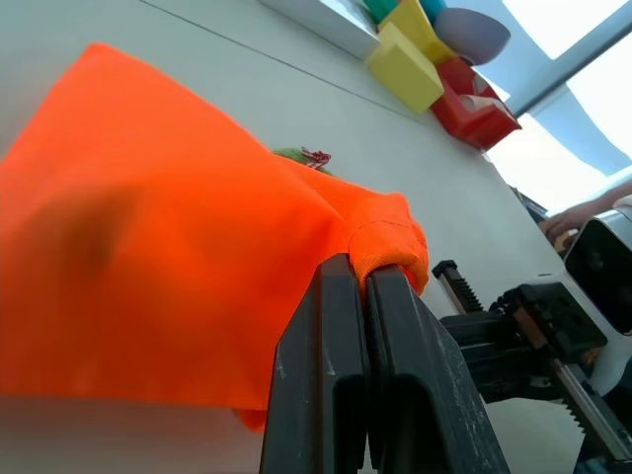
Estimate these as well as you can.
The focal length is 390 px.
point (498, 377) camera distance	7 in
point (329, 215) depth from viewpoint	5 in
point (383, 115) observed depth	18 in
farther from lens, point (617, 377) or point (423, 70)	Point (423, 70)
point (578, 355) camera range	7 in
